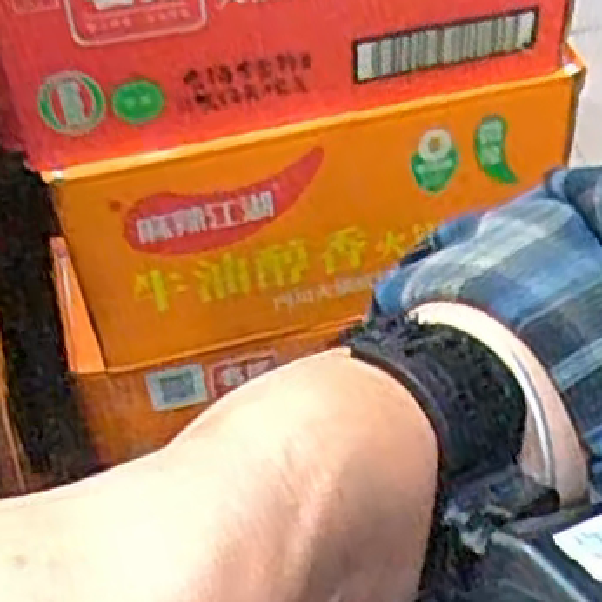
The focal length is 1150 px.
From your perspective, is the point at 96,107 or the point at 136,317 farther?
the point at 136,317

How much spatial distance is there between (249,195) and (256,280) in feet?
0.344

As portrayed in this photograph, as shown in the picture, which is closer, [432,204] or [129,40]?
[129,40]

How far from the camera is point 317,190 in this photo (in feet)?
3.139

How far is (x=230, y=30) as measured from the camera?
83.4cm

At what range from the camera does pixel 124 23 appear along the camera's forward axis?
0.823 m

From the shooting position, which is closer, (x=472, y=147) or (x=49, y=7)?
(x=49, y=7)

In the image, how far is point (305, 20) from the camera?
842mm

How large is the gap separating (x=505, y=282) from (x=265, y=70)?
1.979ft

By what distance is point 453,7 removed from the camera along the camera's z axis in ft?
2.858

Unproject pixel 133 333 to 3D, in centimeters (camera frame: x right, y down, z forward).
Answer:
(-14.6, 2.8, 100.8)

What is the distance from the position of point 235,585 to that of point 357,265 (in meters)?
0.862

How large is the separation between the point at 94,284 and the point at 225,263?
0.363 feet

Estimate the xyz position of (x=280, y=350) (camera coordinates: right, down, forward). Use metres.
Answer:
(-0.019, 0.047, 1.085)

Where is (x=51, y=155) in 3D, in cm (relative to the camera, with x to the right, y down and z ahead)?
(-18.8, -11.0, 87.6)

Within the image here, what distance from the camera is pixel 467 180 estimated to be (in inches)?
38.52

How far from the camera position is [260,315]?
1.040 m

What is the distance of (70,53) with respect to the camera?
2.727 feet

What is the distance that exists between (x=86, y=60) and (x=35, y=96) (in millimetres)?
46

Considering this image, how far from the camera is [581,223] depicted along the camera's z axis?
321mm

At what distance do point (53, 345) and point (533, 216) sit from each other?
0.705 meters
